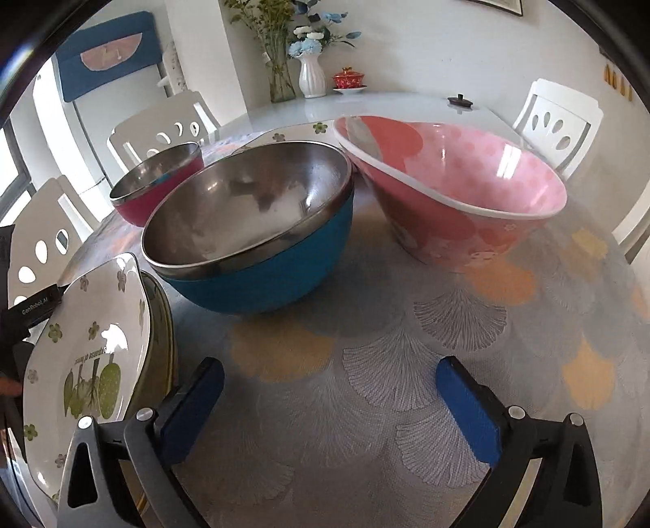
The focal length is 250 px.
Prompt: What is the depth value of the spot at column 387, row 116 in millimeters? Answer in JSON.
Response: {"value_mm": 387}

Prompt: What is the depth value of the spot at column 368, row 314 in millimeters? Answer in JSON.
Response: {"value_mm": 132}

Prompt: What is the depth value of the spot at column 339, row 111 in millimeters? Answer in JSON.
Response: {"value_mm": 453}

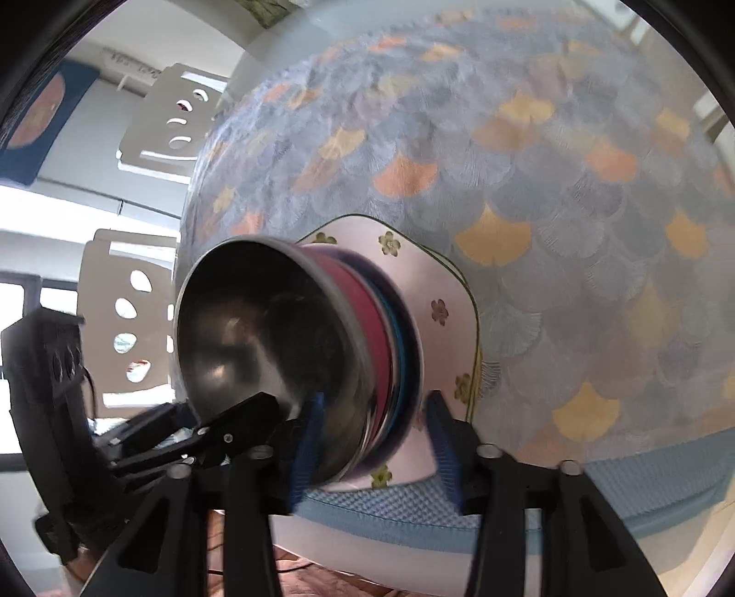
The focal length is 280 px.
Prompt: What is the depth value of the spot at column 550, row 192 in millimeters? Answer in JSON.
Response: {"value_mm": 167}

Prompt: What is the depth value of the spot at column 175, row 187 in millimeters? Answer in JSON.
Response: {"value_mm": 471}

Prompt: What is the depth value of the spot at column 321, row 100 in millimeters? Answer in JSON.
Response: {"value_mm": 271}

